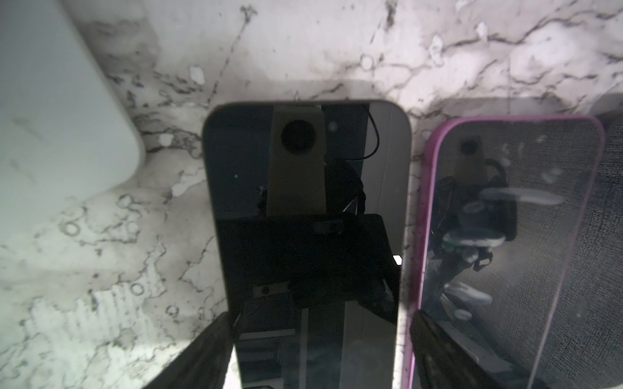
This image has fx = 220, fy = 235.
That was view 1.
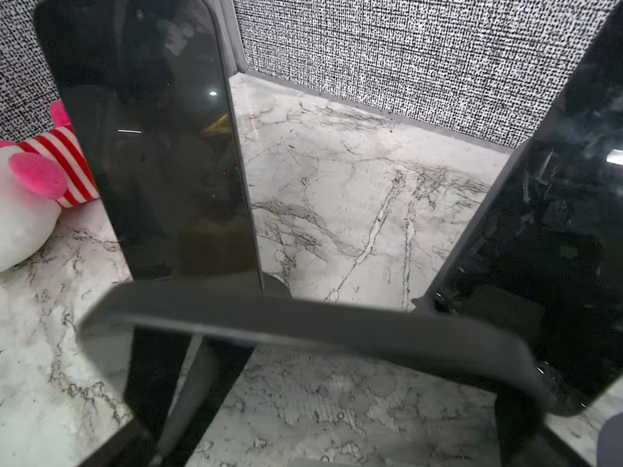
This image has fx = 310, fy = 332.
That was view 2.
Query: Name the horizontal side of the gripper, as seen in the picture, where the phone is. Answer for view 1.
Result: right
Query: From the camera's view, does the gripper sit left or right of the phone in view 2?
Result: right
